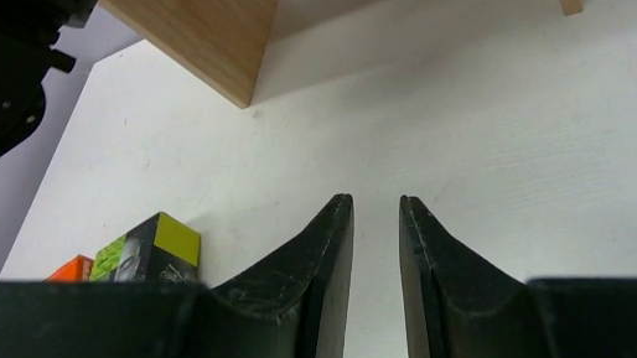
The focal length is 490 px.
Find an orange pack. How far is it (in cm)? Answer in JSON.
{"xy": [77, 268], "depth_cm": 53.5}
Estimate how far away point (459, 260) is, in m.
0.091
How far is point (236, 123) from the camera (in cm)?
58.9
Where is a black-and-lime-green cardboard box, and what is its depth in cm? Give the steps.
Location: (160, 249)
Endpoints: (107, 246), (200, 247)
Span in pixels = √((200 - 107)² + (247 - 246)²) = 93 px
Actual span ≈ 9.5 cm
Depth = focal length × actual span / span in pixels = 490 × 9.5 / 93 = 50.1 cm
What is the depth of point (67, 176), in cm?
75.7
